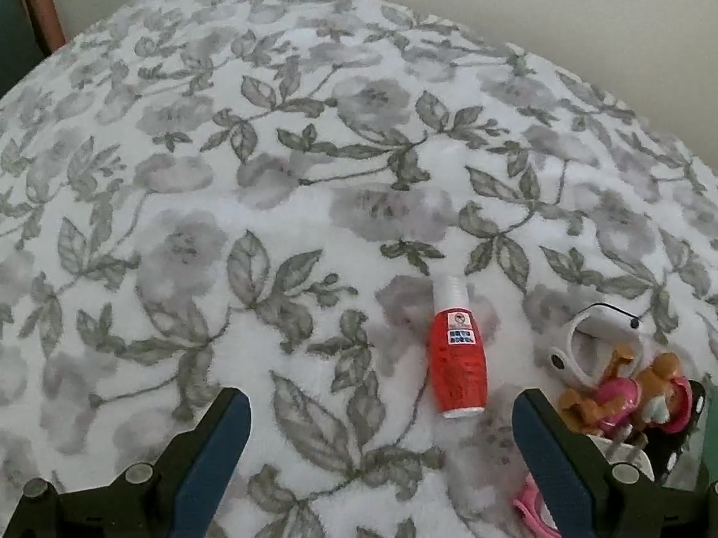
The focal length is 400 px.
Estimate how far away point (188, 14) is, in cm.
36.6
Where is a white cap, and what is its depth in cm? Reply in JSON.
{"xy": [450, 290], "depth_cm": 20.4}
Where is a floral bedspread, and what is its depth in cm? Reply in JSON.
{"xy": [236, 185], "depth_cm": 24.4}
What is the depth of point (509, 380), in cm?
19.8
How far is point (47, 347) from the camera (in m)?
0.18
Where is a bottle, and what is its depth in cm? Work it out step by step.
Position in the image: (457, 362)
Opposite edges: (428, 349), (481, 341)
Apparent size = √((481 - 428)² + (349 - 341)²) = 54 px
Real size ≈ 2.6 cm
Distance from the camera = focal length × real size / apparent size = 400 × 2.6 / 54 = 19.3 cm
